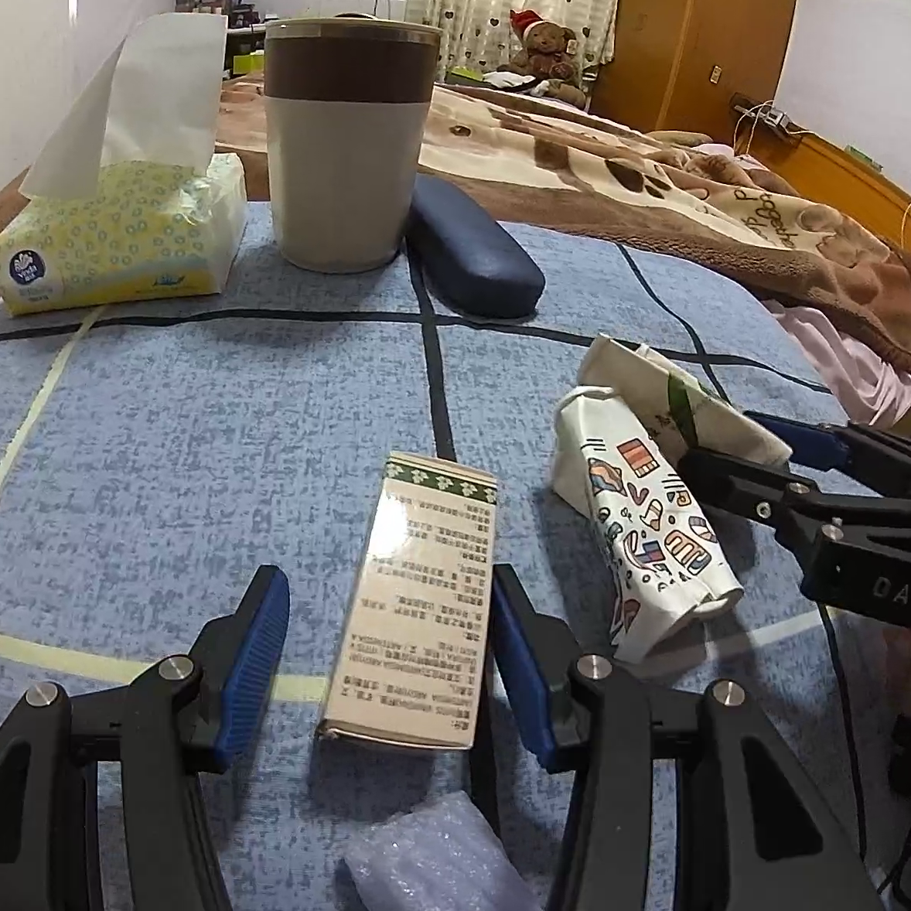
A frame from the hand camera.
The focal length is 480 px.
Side to side, the width of the small box at (422, 607) is about 3.0 cm.
Comparing the case at (472, 259) with the small box at (422, 607), the nearer to the camera is the small box.
The bedcover at (163, 468) sits 14.5 cm from the camera.
Between the small box at (422, 607) and the case at (472, 259), the distance is 17.6 cm.
